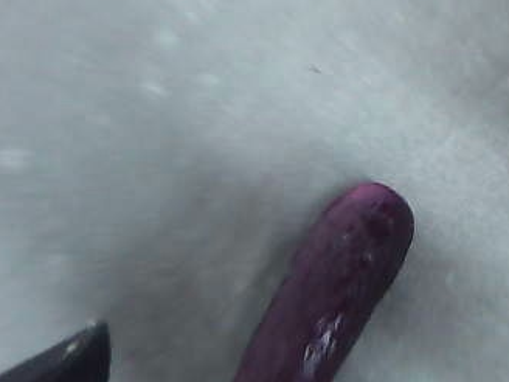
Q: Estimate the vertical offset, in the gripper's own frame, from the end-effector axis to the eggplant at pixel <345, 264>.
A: Down 5.5 centimeters.
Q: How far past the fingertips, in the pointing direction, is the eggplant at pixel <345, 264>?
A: 14.8 centimeters.
